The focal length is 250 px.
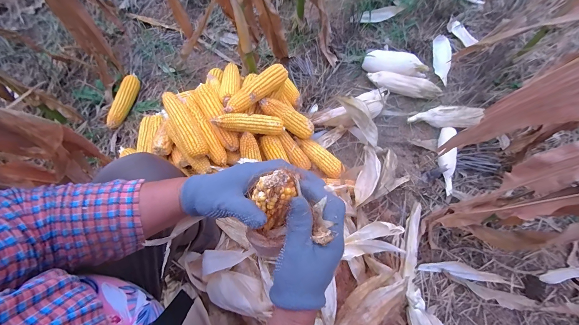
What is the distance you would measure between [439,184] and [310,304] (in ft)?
2.483

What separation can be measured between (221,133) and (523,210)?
69.5cm

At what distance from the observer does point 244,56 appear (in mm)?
797

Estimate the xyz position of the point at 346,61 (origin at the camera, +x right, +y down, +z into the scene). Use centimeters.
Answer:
(23.2, -40.9, 102.2)

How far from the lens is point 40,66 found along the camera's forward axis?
1.009 m

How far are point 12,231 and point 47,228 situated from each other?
0.028m

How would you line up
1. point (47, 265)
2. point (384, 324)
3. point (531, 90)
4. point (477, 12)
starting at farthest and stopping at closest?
point (477, 12) → point (384, 324) → point (531, 90) → point (47, 265)

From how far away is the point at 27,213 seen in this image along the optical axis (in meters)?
0.265

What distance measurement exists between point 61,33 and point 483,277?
6.058 ft

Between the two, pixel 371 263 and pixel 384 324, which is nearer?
pixel 384 324

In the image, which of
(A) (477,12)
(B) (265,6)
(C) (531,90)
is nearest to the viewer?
(C) (531,90)

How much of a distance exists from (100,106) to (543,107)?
124.0cm

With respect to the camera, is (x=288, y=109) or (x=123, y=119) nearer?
(x=288, y=109)

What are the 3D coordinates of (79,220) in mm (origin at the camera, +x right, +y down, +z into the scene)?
(-233, 64, 279)

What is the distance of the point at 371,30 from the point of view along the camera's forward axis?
106.0cm

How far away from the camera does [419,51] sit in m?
1.009

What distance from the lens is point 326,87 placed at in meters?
0.935

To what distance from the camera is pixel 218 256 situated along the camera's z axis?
0.637 m

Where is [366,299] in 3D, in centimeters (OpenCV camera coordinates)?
(17.5, 31.3, 57.4)

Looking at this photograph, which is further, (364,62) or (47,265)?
(364,62)

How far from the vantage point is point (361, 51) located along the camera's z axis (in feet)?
3.383

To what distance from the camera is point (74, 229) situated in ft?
0.912

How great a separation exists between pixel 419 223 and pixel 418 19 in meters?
0.858
